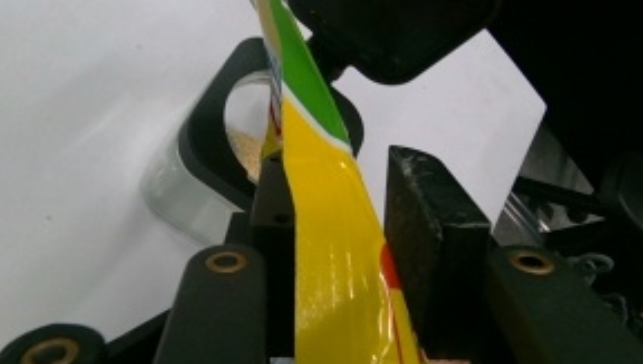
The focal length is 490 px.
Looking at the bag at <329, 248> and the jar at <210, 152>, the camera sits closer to the bag.
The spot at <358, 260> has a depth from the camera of 8.4 centimeters.
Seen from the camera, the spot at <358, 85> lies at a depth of 35.7 centimeters.
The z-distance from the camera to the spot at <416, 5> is 20.0 centimeters.
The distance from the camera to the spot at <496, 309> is 7.3 centimeters.
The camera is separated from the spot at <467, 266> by 8.0 centimeters.
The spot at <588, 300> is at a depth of 6.8 centimeters.
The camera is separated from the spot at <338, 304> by 7.8 centimeters.
